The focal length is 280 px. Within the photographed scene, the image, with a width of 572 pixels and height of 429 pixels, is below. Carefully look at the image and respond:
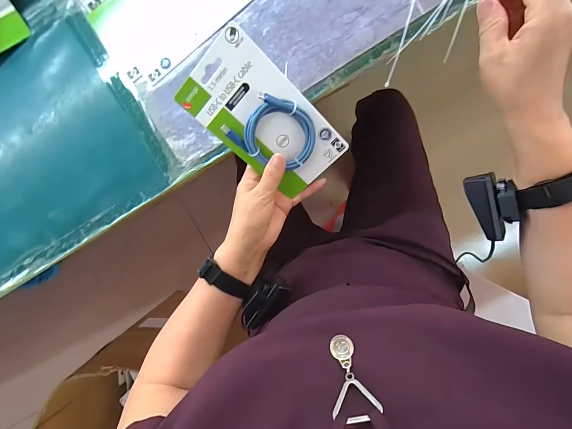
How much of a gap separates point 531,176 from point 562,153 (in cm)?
2.9

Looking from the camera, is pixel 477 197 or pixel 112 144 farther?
pixel 112 144

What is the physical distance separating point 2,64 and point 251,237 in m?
0.420

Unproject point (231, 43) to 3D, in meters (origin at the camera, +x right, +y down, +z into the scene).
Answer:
(-0.053, -0.169, 0.281)

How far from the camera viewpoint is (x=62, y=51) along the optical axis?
14.76 inches

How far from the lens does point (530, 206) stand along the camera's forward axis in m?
0.275

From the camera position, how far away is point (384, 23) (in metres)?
0.321

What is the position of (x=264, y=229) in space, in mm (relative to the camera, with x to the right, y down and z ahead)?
(-26, 18, 338)

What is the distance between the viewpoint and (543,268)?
11.31 inches

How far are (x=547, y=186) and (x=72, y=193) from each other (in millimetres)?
551

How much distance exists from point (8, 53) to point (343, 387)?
0.570 metres

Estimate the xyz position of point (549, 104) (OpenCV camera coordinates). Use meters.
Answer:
(0.231, -0.096, 0.249)

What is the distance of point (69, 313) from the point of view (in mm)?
1459

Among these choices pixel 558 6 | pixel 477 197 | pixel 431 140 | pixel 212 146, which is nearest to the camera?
pixel 558 6

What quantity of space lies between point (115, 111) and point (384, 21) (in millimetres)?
346

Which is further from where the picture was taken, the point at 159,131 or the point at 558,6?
the point at 159,131

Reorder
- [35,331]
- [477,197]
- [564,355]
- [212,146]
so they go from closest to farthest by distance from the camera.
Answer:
[564,355], [477,197], [212,146], [35,331]

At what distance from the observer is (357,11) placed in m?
0.322

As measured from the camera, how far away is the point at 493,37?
9.94 inches

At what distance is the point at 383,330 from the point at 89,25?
0.492 m

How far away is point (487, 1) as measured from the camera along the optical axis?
10.05 inches

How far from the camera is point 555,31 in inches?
8.82

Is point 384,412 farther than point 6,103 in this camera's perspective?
No
